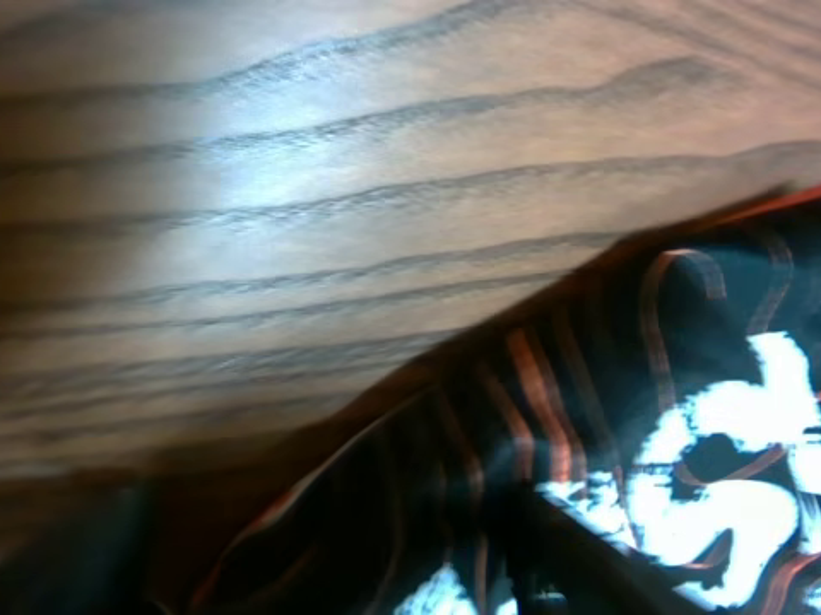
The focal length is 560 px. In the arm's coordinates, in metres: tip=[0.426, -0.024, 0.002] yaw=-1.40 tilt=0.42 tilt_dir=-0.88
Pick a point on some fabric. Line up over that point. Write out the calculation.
Fabric: pixel (666, 402)
Going straight down, the gripper lands at: (301, 465)
Gap right in the image ≈ 0.061 m
Gap up in the image ≈ 0.015 m
Image right, in the arm's axes = (cos(yaw), sin(yaw)) = (cos(-1.40), sin(-1.40)) = (0.170, -0.985)
Image up, in the arm's axes = (-sin(yaw), cos(yaw)) = (0.985, 0.170)
Move = gap right * image right + gap up * image up = 0.061 * (0.170, -0.985) + 0.015 * (0.985, 0.170) = (0.025, -0.058) m
New position = tip + move = (0.426, -0.024) + (0.025, -0.058) = (0.451, -0.082) m
Length of the move = sqrt(0.025^2 + (-0.058)^2) = 0.063 m
Lined up to begin with (within 0.02 m)? 0.063 >= 0.02, so no
